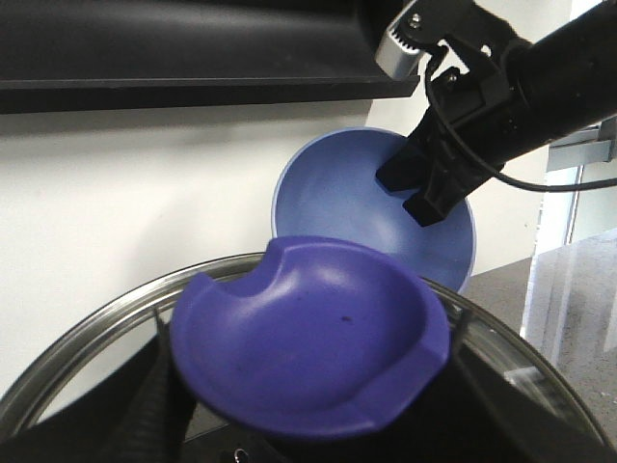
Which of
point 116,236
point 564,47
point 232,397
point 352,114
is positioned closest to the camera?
point 232,397

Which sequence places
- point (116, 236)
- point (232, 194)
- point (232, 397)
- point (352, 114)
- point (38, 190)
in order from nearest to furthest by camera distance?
point (232, 397)
point (38, 190)
point (116, 236)
point (232, 194)
point (352, 114)

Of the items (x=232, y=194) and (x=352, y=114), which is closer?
(x=232, y=194)

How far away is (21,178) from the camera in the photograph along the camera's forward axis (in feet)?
1.34

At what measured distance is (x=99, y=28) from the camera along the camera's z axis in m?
0.37

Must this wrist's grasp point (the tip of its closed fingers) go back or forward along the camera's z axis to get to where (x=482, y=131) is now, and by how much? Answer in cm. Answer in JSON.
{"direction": "forward", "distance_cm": 16.4}

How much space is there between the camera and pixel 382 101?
59.1cm

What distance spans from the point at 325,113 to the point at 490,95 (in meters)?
0.30

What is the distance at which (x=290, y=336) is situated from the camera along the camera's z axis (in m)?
0.10

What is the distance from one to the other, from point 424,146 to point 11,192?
1.122 feet

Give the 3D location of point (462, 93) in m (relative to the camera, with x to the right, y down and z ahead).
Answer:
(0.091, -0.071, 0.284)

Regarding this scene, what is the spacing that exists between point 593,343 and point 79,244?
607 mm

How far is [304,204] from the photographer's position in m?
0.36

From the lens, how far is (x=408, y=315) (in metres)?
0.11

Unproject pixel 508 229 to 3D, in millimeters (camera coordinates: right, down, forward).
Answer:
(332, 28, 795)

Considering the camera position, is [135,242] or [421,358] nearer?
[421,358]

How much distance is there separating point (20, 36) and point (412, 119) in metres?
0.44

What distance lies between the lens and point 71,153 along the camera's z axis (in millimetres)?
423

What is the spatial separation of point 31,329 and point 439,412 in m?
0.45

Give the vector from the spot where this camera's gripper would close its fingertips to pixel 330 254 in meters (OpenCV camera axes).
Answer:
(0.006, -0.023, 0.003)

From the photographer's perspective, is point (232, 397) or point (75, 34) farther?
point (75, 34)

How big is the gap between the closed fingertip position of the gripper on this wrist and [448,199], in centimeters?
19.0

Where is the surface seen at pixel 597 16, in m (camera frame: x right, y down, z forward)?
(0.147, -0.099, 0.244)

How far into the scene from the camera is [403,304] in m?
0.11

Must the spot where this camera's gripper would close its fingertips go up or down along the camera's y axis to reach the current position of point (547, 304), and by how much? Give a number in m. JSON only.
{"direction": "down", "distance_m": 0.100}

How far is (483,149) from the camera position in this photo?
283 millimetres

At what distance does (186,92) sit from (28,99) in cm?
11.3
